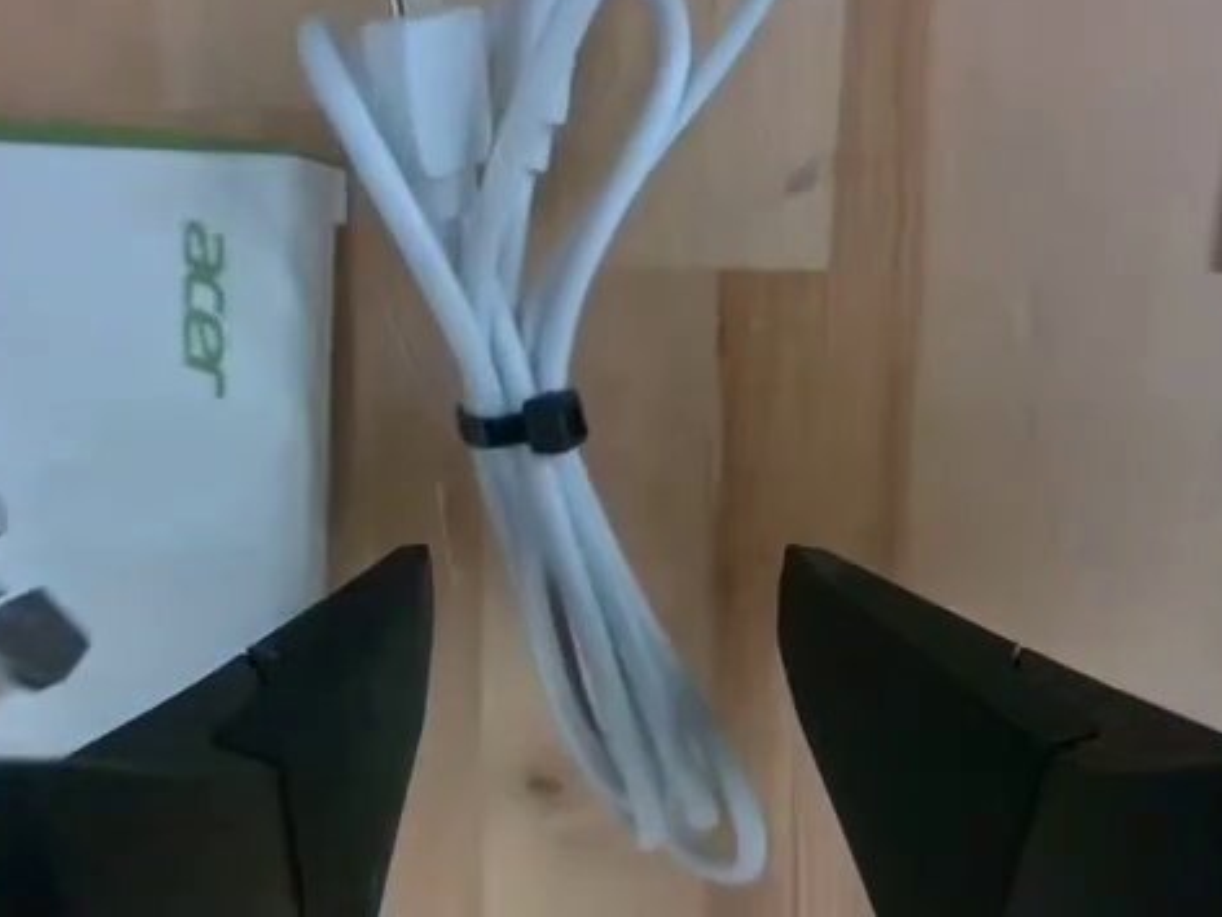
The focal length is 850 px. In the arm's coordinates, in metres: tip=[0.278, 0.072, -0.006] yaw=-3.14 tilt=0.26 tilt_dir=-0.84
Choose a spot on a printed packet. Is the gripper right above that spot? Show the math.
Printed packet: at (3, 490)
Spot straight below the gripper: (622, 590)
Offset right in the picture ≈ -0.081 m
Offset up in the picture ≈ 0.011 m
Picture right, in the arm's axes = (cos(yaw), sin(yaw)) = (cos(-3.14), sin(-3.14)) = (-1.000, -0.002)
Picture up, in the arm's axes = (-sin(yaw), cos(yaw)) = (0.002, -1.000)
Move = offset right * picture right + offset up * picture up = -0.081 * (-1.000, -0.002) + 0.011 * (0.002, -1.000) = (0.081, -0.011) m
Target = tip + move = (0.278, 0.072) + (0.081, -0.011) = (0.359, 0.061) m
Length of the move = sqrt(0.081^2 + (-0.011)^2) = 0.082 m
Lined up (within 0.02 m)? 0.082 >= 0.02, so no
